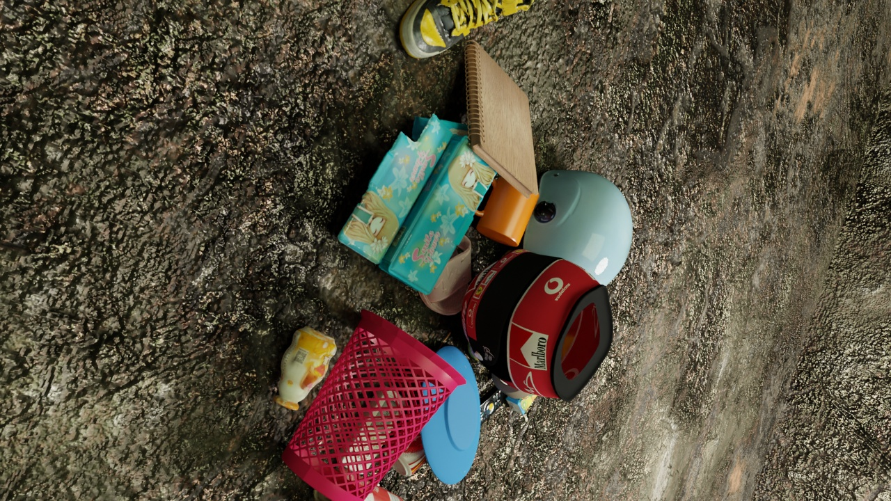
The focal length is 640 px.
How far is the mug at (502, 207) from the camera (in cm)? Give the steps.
Endpoints: (514, 187), (492, 240)
Real size ≈ 9.7 cm
Size in the image = √((514 - 492)² + (240 - 187)²) = 57 px
Distance = focal length × real size / size in the image = 640 × 9.7 / 57 = 108.9 cm
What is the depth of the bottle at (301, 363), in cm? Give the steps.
Endpoints: (319, 332), (285, 407)
Real size ≈ 11.3 cm
Size in the image = √((319 - 285)² + (407 - 332)²) = 82 px
Distance = focal length × real size / size in the image = 640 × 11.3 / 82 = 88.2 cm
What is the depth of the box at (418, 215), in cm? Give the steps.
Endpoints: (466, 125), (381, 269)
Real size ≈ 23.8 cm
Size in the image = √((466 - 381)² + (269 - 125)²) = 167 px
Distance = focal length × real size / size in the image = 640 × 23.8 / 167 = 91.2 cm
